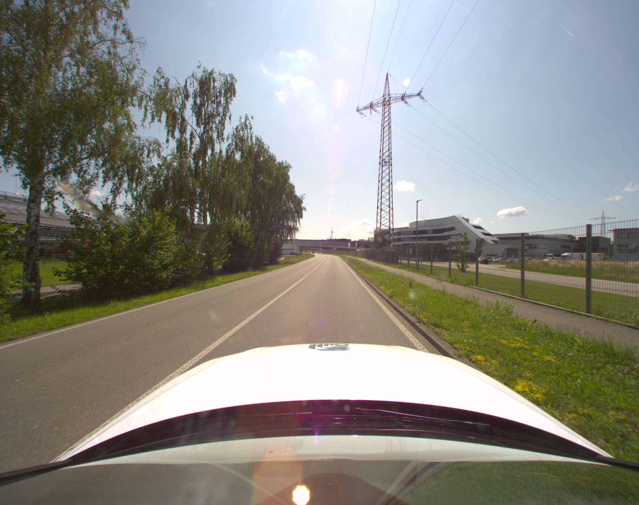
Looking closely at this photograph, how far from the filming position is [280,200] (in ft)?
88.6

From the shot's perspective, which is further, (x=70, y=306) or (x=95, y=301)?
(x=95, y=301)

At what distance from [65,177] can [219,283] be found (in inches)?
255

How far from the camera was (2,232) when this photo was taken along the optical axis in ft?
19.3

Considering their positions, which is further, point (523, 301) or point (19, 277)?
point (523, 301)

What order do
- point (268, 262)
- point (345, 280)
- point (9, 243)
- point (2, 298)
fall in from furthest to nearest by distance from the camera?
point (268, 262) > point (345, 280) > point (9, 243) > point (2, 298)

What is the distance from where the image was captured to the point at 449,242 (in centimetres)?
1260

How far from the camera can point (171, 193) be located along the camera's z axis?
12.8 meters

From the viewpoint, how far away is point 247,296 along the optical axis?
28.4 ft

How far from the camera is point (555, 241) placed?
254 inches

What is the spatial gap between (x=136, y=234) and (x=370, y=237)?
42035mm

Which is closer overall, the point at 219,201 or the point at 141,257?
the point at 141,257

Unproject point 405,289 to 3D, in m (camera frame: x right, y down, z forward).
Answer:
(2.93, 1.24, 8.34)

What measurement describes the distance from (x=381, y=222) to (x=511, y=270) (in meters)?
57.7

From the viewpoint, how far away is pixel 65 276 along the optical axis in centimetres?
806

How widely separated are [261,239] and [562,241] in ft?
70.6

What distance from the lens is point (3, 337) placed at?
4619mm

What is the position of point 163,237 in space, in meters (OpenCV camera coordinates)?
(-6.06, -0.57, 9.74)

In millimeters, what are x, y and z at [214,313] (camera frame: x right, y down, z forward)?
(-2651, 1522, 6329)

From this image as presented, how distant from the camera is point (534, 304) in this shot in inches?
260

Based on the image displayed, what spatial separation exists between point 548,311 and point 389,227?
55462 millimetres

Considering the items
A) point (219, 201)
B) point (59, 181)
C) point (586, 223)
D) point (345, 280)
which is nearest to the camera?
point (586, 223)

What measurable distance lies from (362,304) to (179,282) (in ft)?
31.9
